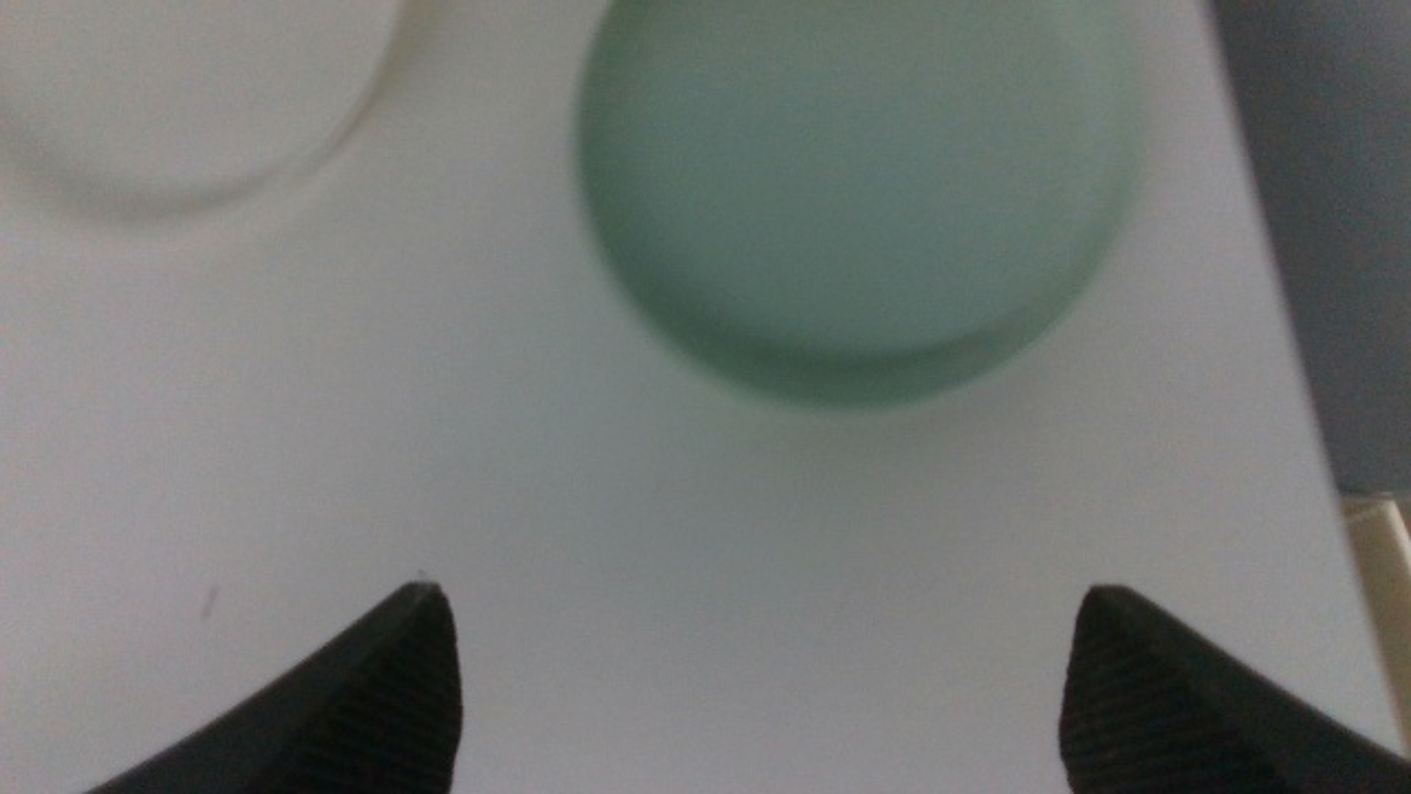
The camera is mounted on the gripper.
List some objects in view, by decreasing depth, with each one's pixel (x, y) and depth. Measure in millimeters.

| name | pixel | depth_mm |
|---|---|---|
| white plate | [122, 120] | 359 |
| green plate | [838, 201] | 336 |

